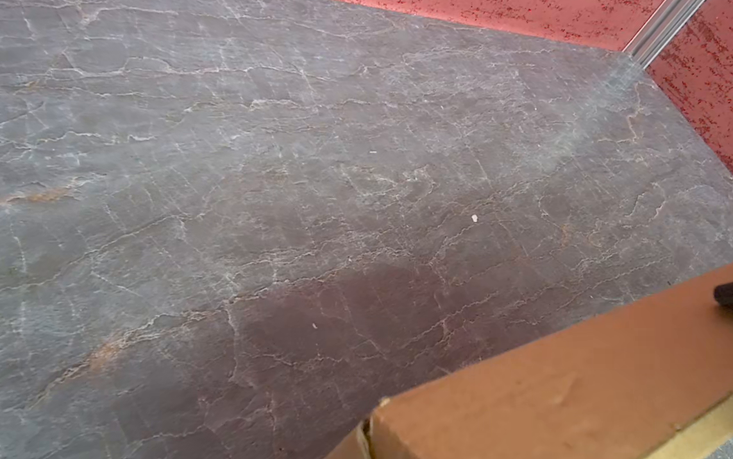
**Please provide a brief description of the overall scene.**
The photo shows a grey, stone-patterned surface with pale veins and a few rusty patches, bordered at the top right by mottled red panels that meet at a metallic strip. An orange-brown object resembling a cardboard box occupies the lower right, with a small part of a dark object visible beside it at the edge of the frame. Apart from a few tiny pale specks, the visible part of the surface is otherwise clear.

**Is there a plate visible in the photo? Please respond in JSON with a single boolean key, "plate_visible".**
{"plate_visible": false}

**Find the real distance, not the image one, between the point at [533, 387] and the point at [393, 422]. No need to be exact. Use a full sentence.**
The point at [393, 422] lies at a distance from the point at [533, 387] of about 4 cm.

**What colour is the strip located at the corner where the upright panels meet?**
Silver-grey

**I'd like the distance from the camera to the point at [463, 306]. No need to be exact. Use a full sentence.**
From where the picture was taken, the point at [463, 306] is about 30 cm away.

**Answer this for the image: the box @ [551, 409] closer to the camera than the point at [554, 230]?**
Yep.

